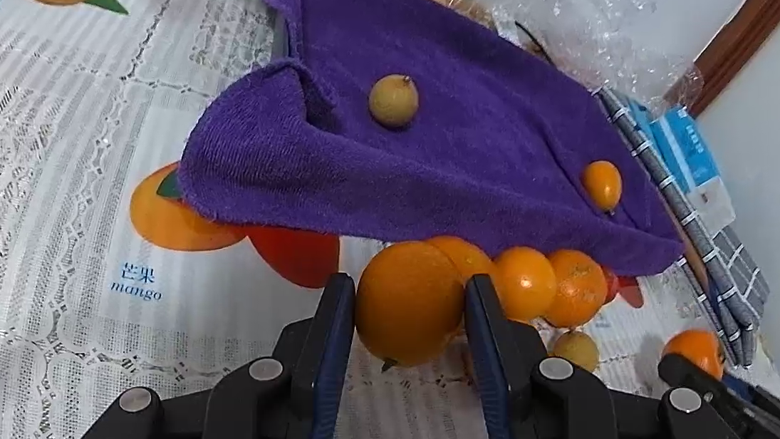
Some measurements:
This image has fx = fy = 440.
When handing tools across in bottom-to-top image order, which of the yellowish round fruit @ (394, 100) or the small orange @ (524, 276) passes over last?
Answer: The yellowish round fruit.
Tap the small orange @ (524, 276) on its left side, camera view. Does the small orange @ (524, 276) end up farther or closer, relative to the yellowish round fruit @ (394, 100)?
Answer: Farther.
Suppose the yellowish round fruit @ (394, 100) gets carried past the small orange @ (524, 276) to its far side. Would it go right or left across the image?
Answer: Right.
